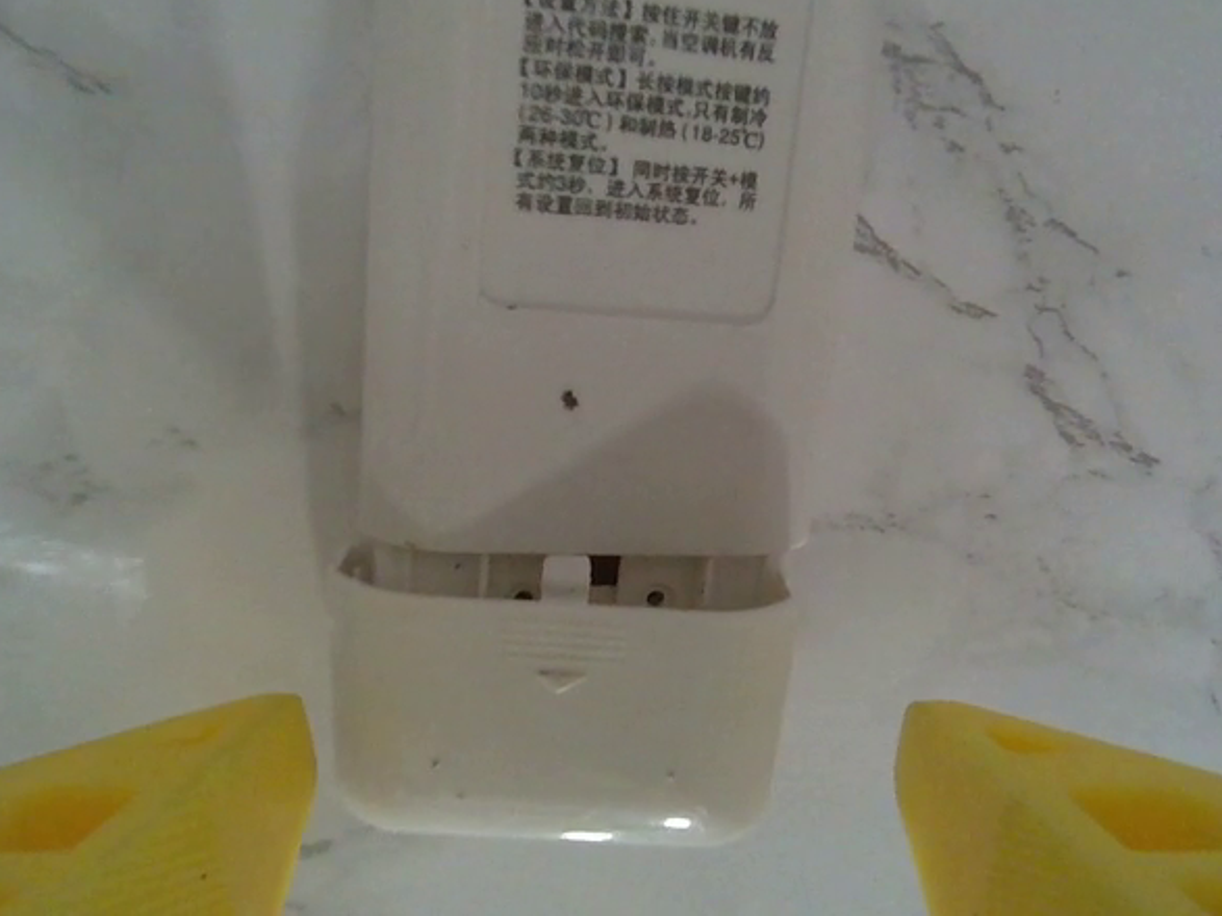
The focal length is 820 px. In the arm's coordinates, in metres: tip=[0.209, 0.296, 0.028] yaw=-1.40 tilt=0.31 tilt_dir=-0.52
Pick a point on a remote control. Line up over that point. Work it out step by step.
Remote control: pixel (558, 419)
Where the gripper would land: (603, 731)
Error right in the picture ≈ -0.004 m
Error up in the picture ≈ 0.036 m
Picture right, in the arm's axes = (cos(yaw), sin(yaw)) = (cos(-1.40), sin(-1.40)) = (0.170, -0.985)
Picture up, in the arm's axes = (-sin(yaw), cos(yaw)) = (0.985, 0.170)
Move = error right * picture right + error up * picture up = -0.004 * (0.170, -0.985) + 0.036 * (0.985, 0.170) = (0.035, 0.010) m
New position = tip + move = (0.209, 0.296) + (0.035, 0.010) = (0.244, 0.306) m
Distance to move = sqrt(0.035^2 + 0.010^2) = 0.036 m
Lined up before moving (within 0.02 m)? 0.036 >= 0.02, so no
